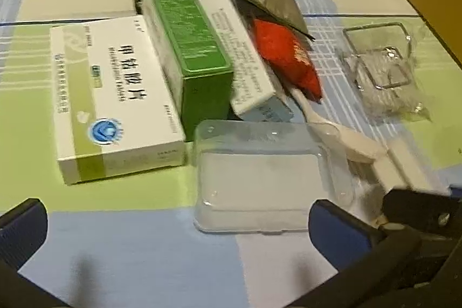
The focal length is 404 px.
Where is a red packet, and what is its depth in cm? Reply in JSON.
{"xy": [287, 59], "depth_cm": 25.5}
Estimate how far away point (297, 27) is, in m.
0.30
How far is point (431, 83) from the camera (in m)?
0.30
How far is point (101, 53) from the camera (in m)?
0.26
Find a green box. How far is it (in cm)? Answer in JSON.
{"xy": [187, 40], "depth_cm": 23.0}
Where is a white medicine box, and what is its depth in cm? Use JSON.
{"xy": [116, 97], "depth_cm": 23.8}
